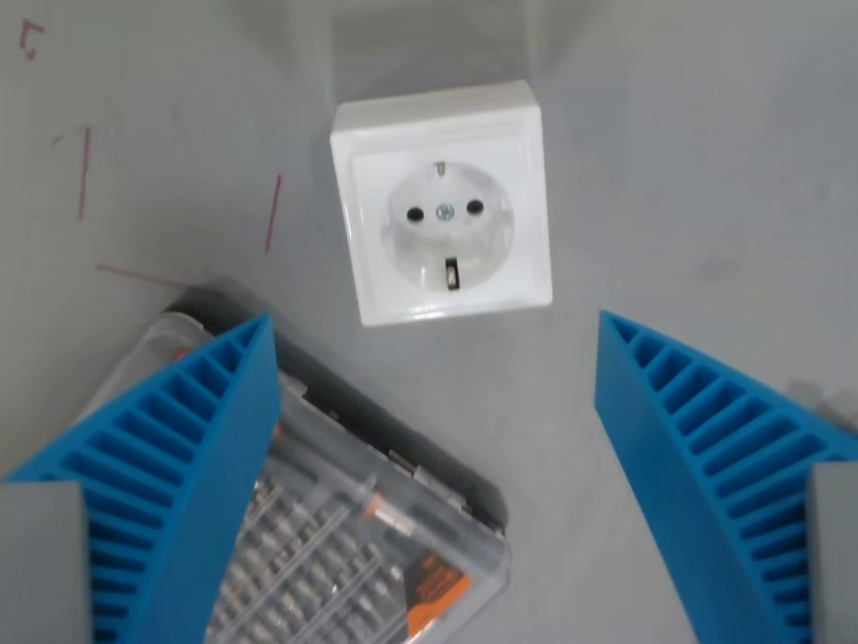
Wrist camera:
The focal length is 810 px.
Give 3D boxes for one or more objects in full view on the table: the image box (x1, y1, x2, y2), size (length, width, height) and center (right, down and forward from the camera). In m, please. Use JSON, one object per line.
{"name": "white power socket", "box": [331, 82, 552, 326], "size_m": [0.063, 0.060, 0.049], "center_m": [0.005, -0.041, 0.263]}

